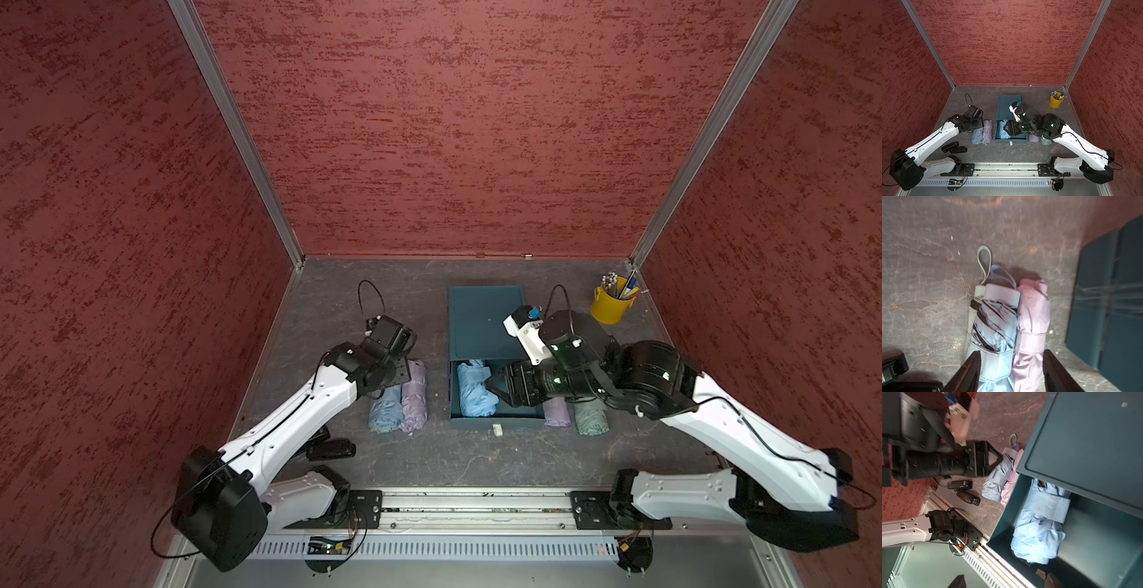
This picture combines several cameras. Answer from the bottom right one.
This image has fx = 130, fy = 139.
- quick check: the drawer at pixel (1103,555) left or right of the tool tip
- Right for the drawer at pixel (1103,555).
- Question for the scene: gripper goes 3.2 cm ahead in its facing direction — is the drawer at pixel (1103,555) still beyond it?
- Yes
